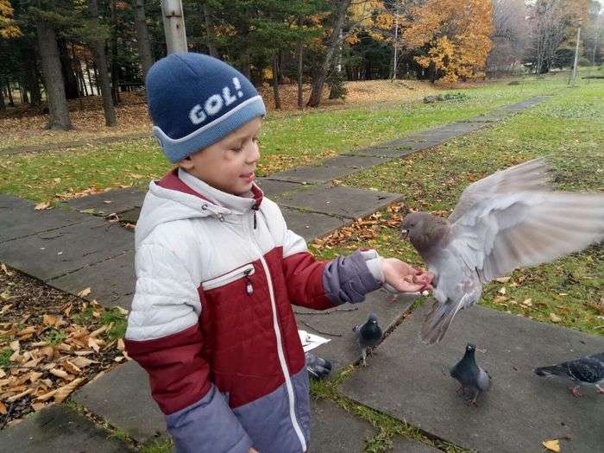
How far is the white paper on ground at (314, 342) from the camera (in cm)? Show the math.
Opposite edges: (300, 340), (330, 340)
Real size ~ 20.9 cm
Size in the image = 330 - 300 = 30 px
Focal length ~ 430 px
Depth = focal length * real size / size in the image = 430 * 20.9 / 30 = 299.6 cm
